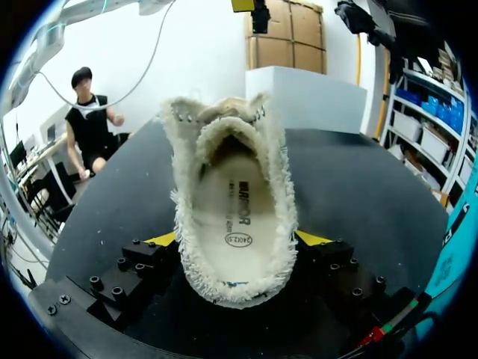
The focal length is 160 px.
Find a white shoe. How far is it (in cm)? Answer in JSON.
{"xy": [236, 212], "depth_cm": 11.3}
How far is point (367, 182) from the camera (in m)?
0.18
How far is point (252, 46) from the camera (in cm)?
100.5
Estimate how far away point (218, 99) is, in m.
1.36
